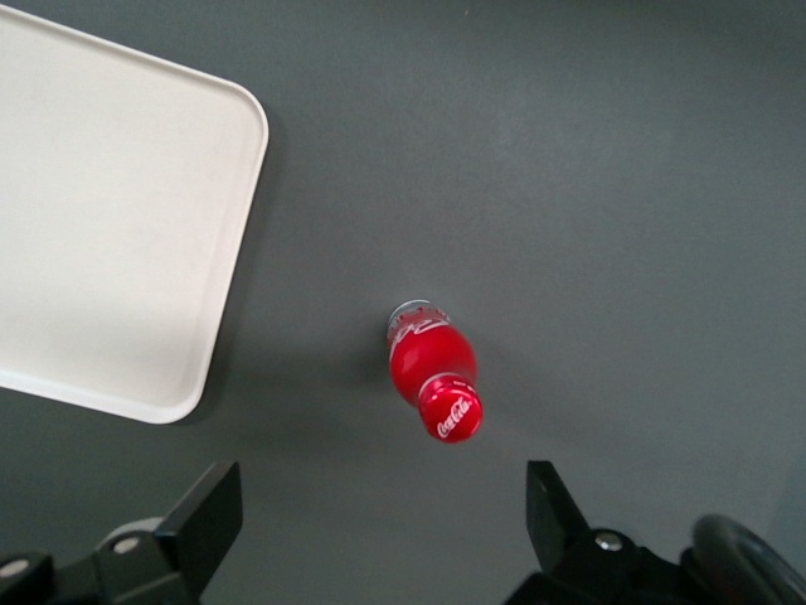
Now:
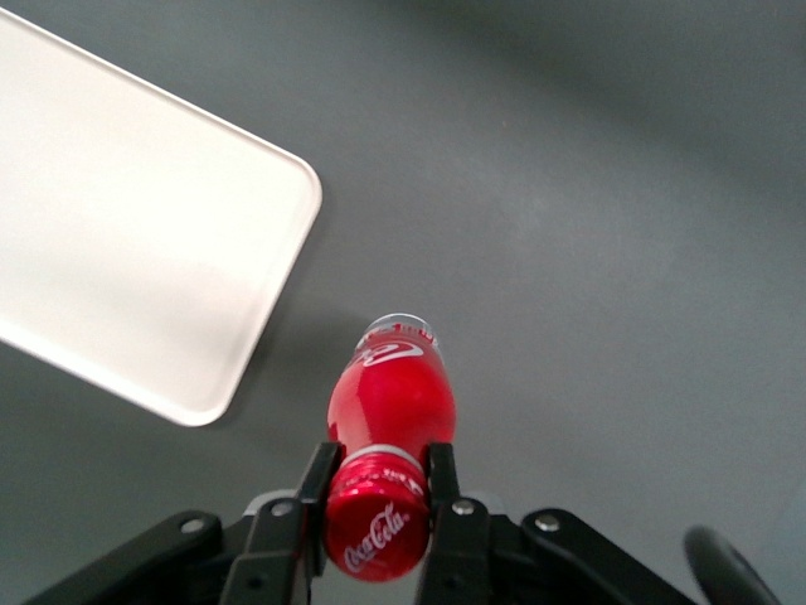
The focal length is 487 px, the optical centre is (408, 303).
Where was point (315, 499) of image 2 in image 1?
on the gripper
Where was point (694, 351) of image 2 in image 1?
[708, 239]
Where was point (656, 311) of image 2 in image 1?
[663, 202]
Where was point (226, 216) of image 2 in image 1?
[158, 168]
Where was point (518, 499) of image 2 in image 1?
[547, 435]
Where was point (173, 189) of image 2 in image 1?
[86, 146]
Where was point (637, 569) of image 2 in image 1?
on the gripper
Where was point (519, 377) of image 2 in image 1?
[528, 300]
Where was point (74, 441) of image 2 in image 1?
[24, 470]
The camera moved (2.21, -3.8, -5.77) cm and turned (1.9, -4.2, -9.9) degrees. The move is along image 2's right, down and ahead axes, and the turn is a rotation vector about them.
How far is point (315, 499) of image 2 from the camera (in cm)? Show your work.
Same point in image 1: it moves with the camera, so can't triangulate
Depth by eye ≈ 11.8 cm
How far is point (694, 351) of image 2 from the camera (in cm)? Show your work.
Same point in image 1: (708, 239)
Lens distortion: small
Corrected for the turn = (708, 239) rotated by (-1.9, 4.2, 9.9) degrees = (764, 311)
Parallax in x = 764 - 694 = 70 px
Pixels from centre = 764 - 408 = 356 px
Depth = (focal length × move right - pixels from centre × move ahead) / parallax = (487 × 2.21 - 356 × (-5.77)) / 70 = (1076.27 - (-2054.12)) / 70 = 3130.39 / 70 = 44.7 cm
